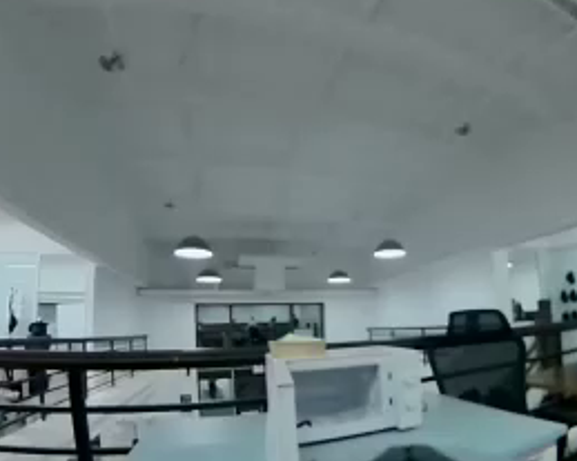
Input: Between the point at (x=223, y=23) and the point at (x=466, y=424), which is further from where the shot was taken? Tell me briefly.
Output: The point at (x=223, y=23), by depth.
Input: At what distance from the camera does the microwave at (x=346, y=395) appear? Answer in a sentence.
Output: That's 1.12 m.
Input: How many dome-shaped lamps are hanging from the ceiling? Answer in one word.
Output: Four
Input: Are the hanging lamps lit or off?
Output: They are lit.
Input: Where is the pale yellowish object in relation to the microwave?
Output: The pale yellowish object is on top of the microwave.
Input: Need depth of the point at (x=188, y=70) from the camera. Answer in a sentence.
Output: That's 3.39 m.
